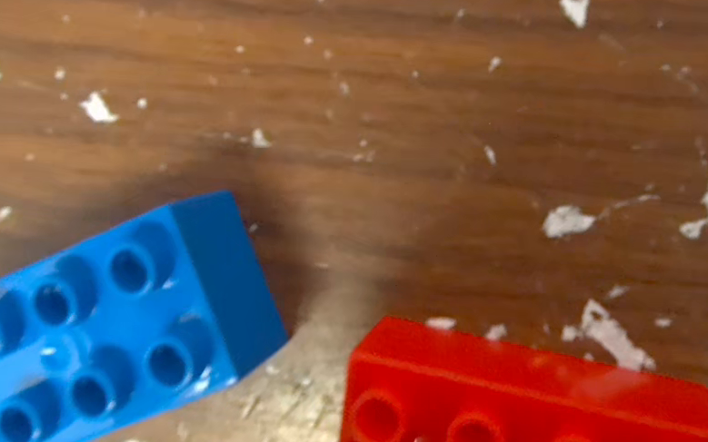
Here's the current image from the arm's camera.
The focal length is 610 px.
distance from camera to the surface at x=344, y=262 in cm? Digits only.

12.5

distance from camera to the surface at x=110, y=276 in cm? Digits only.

11.5

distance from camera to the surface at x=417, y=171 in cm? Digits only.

11.7

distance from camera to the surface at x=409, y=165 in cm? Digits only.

11.7

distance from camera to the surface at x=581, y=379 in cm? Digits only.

10.2

